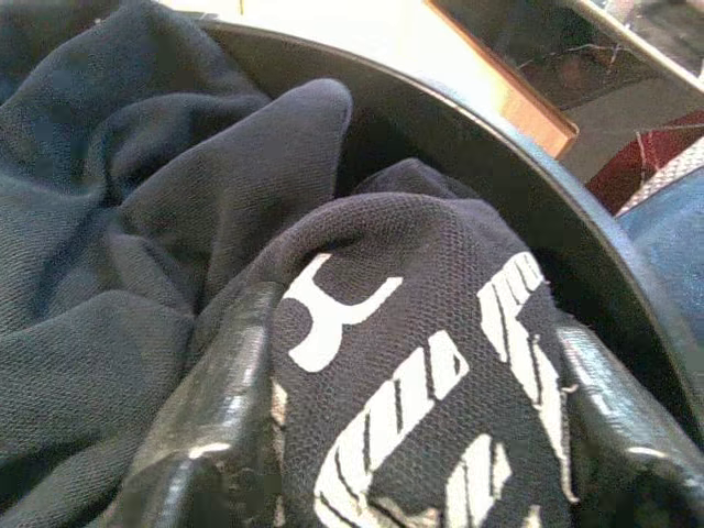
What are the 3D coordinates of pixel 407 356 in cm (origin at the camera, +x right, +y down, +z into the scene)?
(0.7, 1.3, 6.3)

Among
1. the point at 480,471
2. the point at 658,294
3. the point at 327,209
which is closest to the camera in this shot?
the point at 480,471

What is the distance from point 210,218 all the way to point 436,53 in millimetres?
506

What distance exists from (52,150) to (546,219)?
153mm

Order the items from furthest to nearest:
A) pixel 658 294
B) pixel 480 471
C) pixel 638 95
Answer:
pixel 638 95 > pixel 658 294 > pixel 480 471

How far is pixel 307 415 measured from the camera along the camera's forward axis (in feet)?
0.21

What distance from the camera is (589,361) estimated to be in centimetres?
6.8

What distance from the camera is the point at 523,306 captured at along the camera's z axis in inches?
2.70

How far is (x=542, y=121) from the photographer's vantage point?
0.45m

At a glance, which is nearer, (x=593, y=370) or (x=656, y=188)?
(x=593, y=370)

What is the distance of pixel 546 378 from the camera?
0.215ft

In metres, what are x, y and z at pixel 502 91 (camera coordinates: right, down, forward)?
(0.159, -0.184, 0.483)

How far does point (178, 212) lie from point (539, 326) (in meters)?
0.10

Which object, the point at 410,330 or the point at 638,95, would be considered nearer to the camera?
the point at 410,330

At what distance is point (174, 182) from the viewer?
125 millimetres

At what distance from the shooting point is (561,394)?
66mm

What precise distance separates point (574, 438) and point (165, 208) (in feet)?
0.38

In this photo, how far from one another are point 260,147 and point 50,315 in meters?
0.06

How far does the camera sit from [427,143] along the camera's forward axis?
0.15 metres

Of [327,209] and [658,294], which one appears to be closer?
[327,209]

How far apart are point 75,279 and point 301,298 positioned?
0.245 feet

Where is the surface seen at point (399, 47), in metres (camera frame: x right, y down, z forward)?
(0.059, -0.286, 0.596)

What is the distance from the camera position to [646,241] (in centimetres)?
39.0
